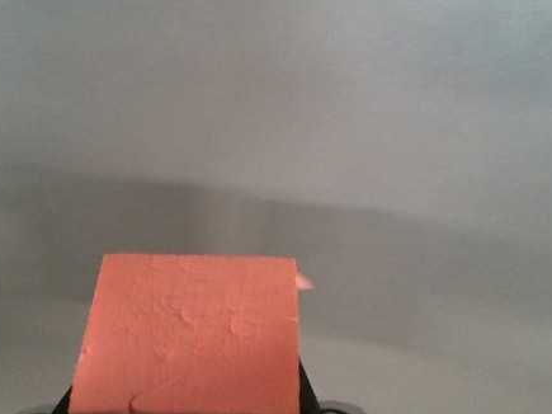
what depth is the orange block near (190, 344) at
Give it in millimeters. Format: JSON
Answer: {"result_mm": 140}
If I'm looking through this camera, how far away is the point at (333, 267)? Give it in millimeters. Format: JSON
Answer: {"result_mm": 256}
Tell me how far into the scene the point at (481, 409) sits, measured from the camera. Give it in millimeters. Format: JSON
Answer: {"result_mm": 292}
